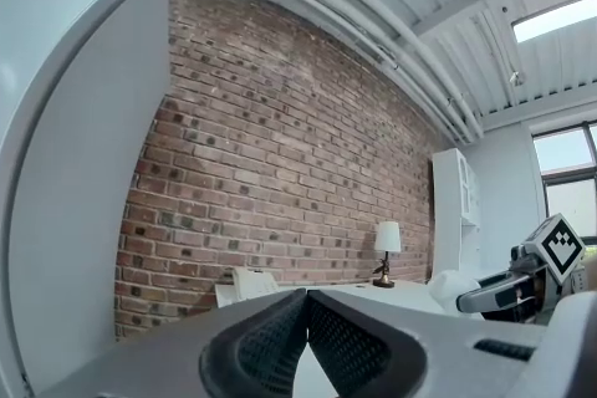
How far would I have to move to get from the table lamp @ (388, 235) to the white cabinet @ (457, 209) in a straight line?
90.3 centimetres

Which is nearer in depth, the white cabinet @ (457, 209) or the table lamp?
The table lamp

